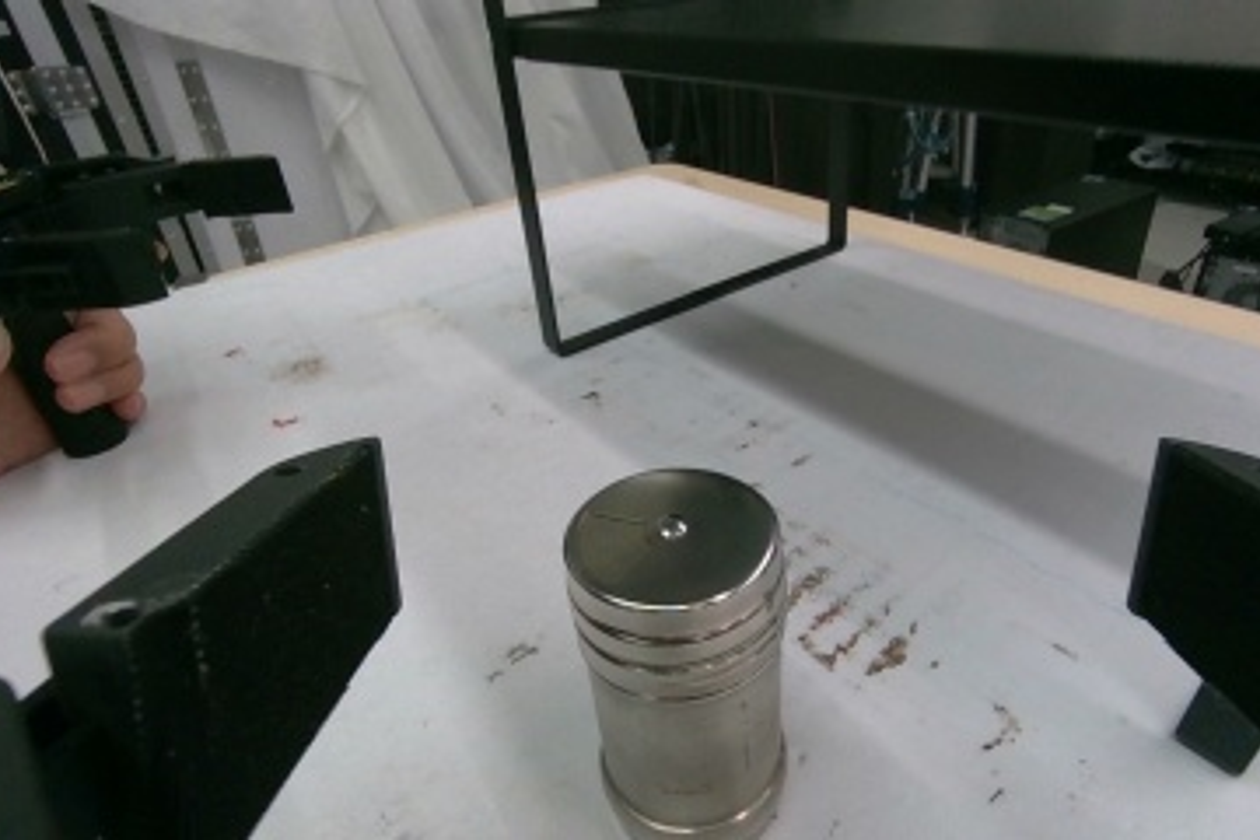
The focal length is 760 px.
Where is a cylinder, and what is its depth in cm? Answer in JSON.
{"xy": [677, 659], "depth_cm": 12.8}
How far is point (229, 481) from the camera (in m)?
0.304
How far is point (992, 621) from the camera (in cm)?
21.9
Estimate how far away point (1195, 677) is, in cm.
19.9
